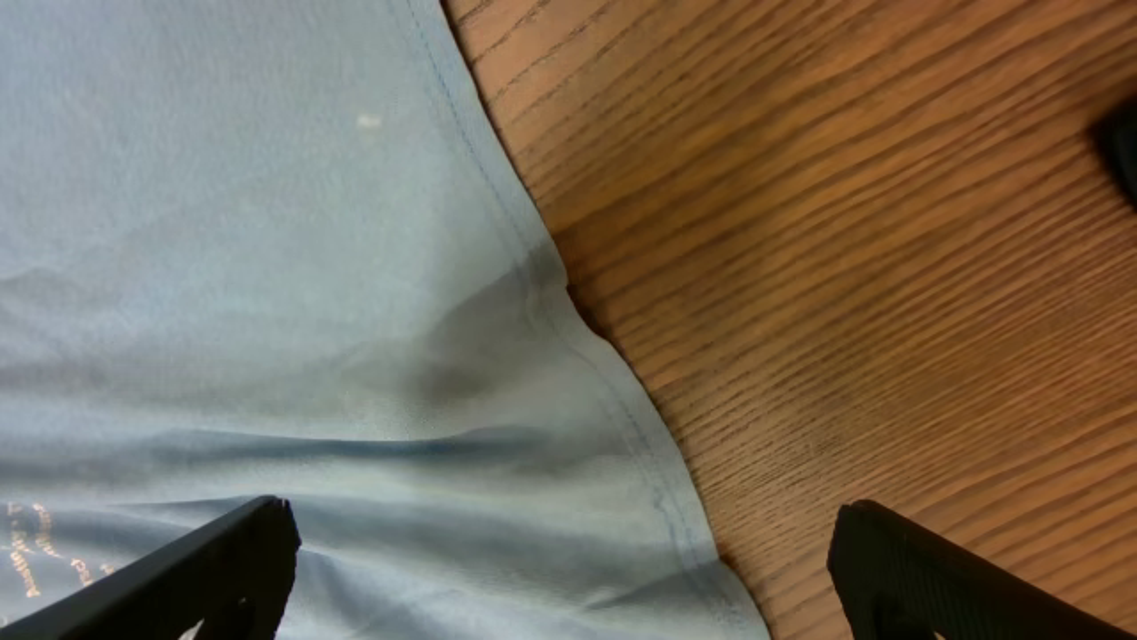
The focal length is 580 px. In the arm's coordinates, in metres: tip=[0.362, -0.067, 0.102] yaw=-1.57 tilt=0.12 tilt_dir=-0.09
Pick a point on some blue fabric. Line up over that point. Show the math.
Blue fabric: at (294, 331)
Where the gripper would land: (562, 320)
Gap right in the image ≈ -0.096 m
Gap up in the image ≈ -0.005 m
Image right, in the arm's axes = (cos(yaw), sin(yaw)) = (cos(-1.57), sin(-1.57)) = (0.001, -1.000)
Image up, in the arm's axes = (-sin(yaw), cos(yaw)) = (1.000, 0.001)
Move = gap right × image right + gap up × image up = -0.096 × (0.001, -1.000) + (-0.005) × (1.000, 0.001) = (-0.005, 0.096) m
Goal = tip + move = (0.362, -0.067) + (-0.005, 0.096) = (0.357, 0.029) m
Distance to move = √((-0.005)² + 0.096²) = 0.096 m
Lined up already (within 0.02 m)? 0.096 ≥ 0.02, so no
